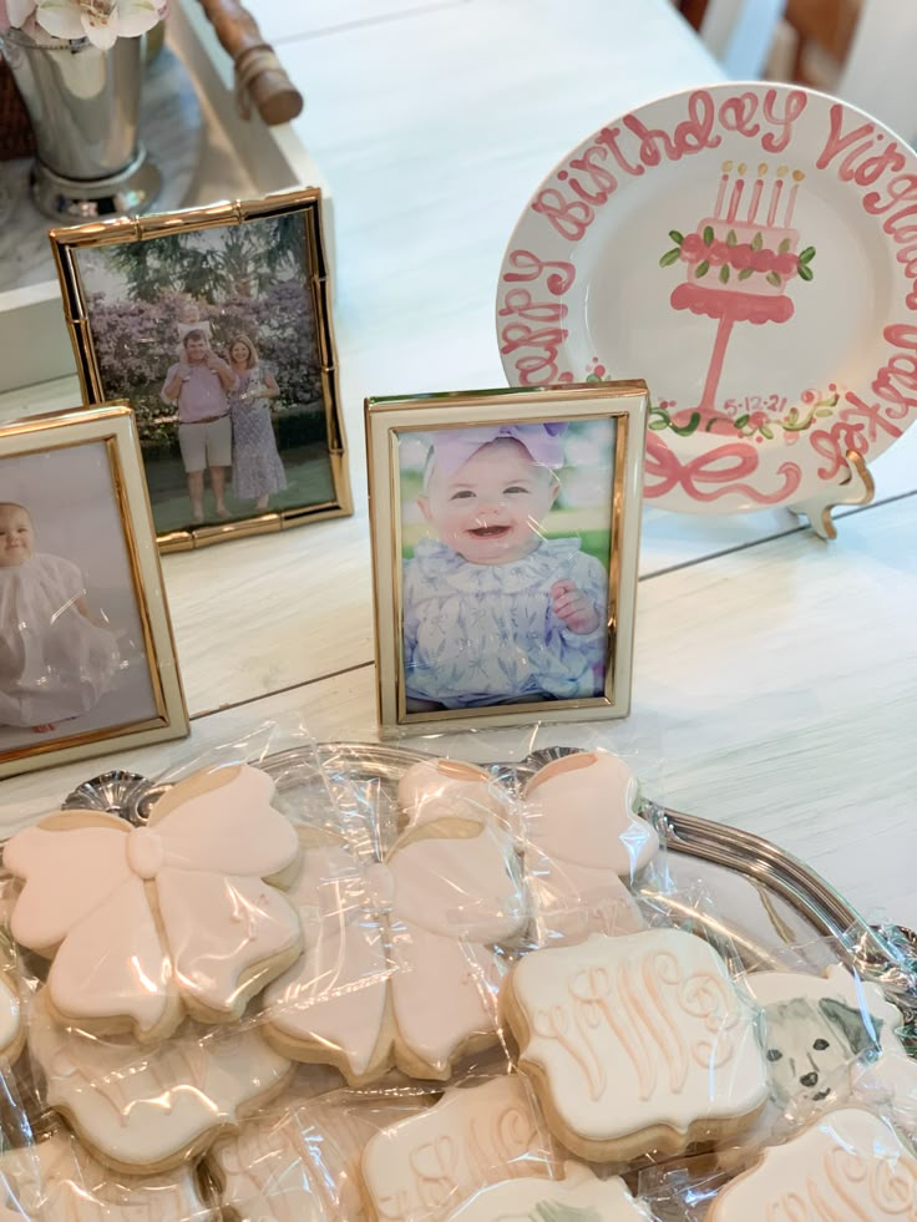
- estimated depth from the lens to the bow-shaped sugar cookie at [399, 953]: 73.7 centimetres.
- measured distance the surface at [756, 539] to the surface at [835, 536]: 3.6 centimetres.
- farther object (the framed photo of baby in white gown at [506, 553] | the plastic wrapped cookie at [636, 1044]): The framed photo of baby in white gown.
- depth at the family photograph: 84.9 centimetres.
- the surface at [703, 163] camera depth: 84.7 centimetres.
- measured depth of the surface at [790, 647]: 89.6 centimetres.
